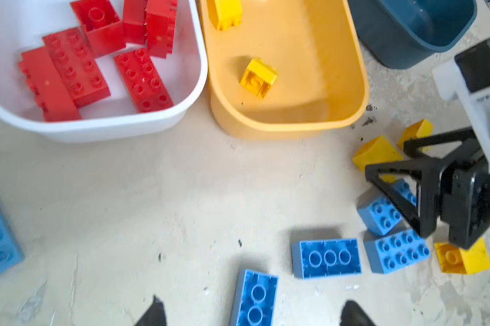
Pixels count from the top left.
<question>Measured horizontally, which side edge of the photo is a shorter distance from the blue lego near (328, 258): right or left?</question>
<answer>right</answer>
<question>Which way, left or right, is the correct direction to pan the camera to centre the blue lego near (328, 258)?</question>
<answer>right</answer>
